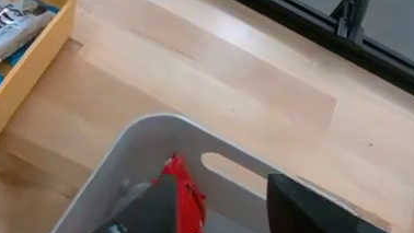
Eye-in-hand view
Query: The grey basket at x=136, y=148, relative to the gripper: left side or right side?
a) left
b) right
Result: a)
Query: remaining fingertip advance to the grey basket at x=136, y=148?
a) 74 mm
b) 48 mm
Result: a)
